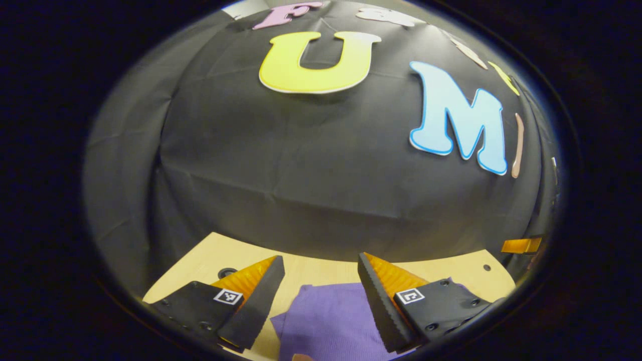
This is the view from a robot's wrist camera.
Quick one: depth of pixel (447, 151)? (in inches)
Answer:
12.2 inches
Looking at this photo, what's the depth of pixel (232, 219)? (in inches)
Answer:
18.0 inches
Is the distance from the camera to pixel (264, 88) smaller than the distance from the camera to pixel (203, 212)?
Answer:
Yes
what is distance of pixel (275, 184) to the camera
(in inches)
Answer:
15.9 inches
